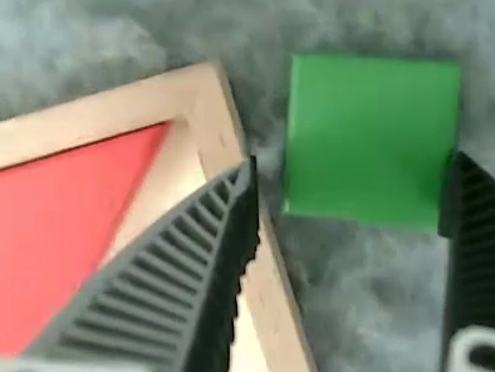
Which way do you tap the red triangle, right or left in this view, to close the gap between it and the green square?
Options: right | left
right
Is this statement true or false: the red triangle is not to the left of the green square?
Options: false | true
false
